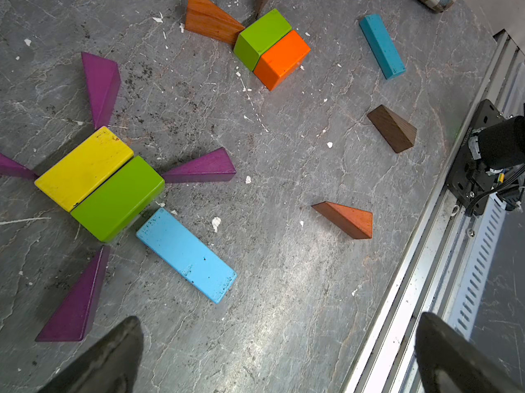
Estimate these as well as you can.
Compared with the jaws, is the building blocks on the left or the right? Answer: left
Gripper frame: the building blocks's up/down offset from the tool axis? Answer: up by 0.3 cm
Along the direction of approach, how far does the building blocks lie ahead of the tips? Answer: 12.1 cm
